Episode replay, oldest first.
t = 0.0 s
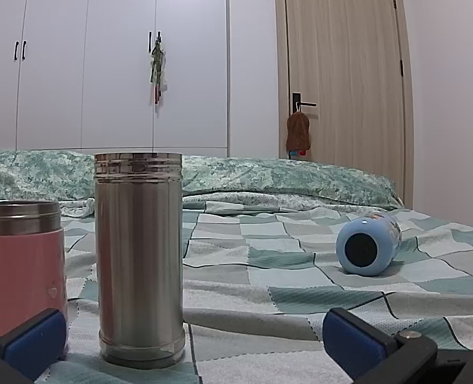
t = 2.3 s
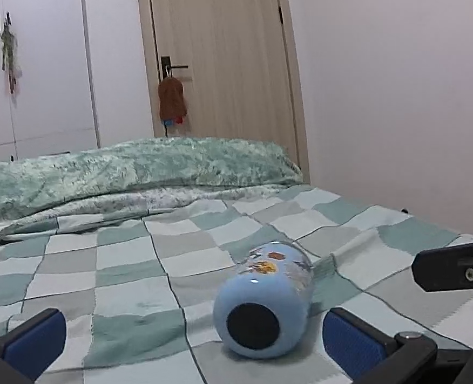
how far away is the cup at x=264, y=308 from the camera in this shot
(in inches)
It's about 12.1in away.
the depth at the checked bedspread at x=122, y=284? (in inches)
Close to 19.7in.
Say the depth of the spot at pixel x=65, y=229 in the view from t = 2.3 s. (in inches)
Its depth is about 29.9in.
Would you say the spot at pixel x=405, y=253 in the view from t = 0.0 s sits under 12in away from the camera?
no
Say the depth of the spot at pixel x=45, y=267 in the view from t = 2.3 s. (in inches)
About 23.0in from the camera.
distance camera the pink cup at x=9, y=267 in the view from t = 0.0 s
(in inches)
The depth is 8.5in.
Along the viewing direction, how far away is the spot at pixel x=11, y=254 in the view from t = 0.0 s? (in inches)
Depth: 8.6in.
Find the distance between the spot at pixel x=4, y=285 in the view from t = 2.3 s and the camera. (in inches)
Looks like 19.8in.
